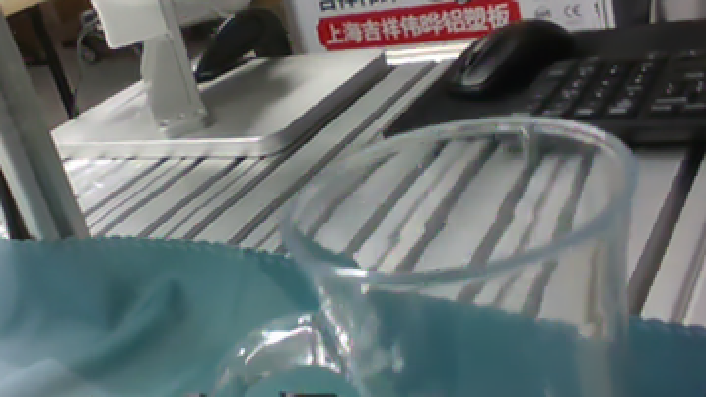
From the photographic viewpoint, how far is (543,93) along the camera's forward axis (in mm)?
593

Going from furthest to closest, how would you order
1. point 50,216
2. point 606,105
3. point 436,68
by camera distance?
1. point 436,68
2. point 606,105
3. point 50,216

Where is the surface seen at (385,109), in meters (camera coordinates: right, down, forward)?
(0.026, -0.070, 0.705)

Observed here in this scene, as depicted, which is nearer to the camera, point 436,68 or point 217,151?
point 217,151

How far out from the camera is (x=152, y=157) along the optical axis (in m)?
0.73

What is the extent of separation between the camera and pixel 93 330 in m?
0.45

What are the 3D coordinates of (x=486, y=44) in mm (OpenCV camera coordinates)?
(98, -114, 672)

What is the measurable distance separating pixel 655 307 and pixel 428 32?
7.475 ft

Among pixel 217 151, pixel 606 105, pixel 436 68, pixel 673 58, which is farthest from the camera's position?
pixel 436 68

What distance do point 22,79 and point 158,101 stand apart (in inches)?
12.32

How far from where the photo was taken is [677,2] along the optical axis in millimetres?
2226

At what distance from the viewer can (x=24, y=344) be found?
47.2 centimetres

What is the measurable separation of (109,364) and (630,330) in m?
0.24

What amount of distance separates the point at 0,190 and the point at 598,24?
84.51 inches

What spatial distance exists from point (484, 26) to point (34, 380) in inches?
87.58

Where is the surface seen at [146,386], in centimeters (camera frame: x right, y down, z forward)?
(-9.7, 8.8, 41.5)

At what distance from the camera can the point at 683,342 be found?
14.38 inches

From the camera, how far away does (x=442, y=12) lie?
8.387 ft

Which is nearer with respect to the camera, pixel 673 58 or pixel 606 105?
pixel 606 105

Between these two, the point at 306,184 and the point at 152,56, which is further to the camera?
the point at 152,56

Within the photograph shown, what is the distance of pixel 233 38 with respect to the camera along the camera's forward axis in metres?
0.88

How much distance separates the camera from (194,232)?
0.57 metres

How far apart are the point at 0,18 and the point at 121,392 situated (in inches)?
7.48
